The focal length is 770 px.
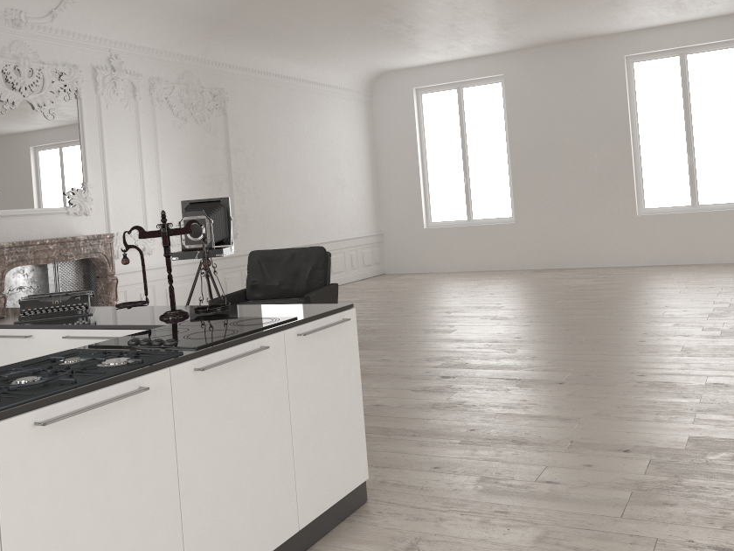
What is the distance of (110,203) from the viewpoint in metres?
8.76

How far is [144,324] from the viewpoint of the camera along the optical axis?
3.32 meters

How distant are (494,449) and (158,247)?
6.33 meters

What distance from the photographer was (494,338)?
7.29 metres

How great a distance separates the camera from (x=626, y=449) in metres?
3.98

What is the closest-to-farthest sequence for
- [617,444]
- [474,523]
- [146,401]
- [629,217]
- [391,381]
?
[146,401]
[474,523]
[617,444]
[391,381]
[629,217]

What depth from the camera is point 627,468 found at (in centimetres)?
372

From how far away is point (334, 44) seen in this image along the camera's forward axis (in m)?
11.5

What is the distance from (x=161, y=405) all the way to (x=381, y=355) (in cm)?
456

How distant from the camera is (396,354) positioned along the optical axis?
687 cm

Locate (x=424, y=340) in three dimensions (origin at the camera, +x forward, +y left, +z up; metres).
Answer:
(7.44, -0.54, -0.61)

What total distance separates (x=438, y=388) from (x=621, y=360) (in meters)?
1.50

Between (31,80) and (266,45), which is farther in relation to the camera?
(266,45)

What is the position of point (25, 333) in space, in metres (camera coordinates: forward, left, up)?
(3.67, 1.60, -0.27)

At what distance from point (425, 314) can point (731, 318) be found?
3.28m

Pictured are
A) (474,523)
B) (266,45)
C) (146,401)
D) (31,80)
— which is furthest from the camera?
(266,45)

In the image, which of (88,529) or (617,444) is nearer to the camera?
(88,529)

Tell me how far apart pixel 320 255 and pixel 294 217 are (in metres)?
4.69

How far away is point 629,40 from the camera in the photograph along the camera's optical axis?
40.3 ft

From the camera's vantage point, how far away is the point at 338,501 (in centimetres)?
334

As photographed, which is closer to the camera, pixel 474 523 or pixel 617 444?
pixel 474 523

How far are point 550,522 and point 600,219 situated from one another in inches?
408

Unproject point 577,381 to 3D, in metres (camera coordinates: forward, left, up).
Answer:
(5.41, -1.45, -0.72)
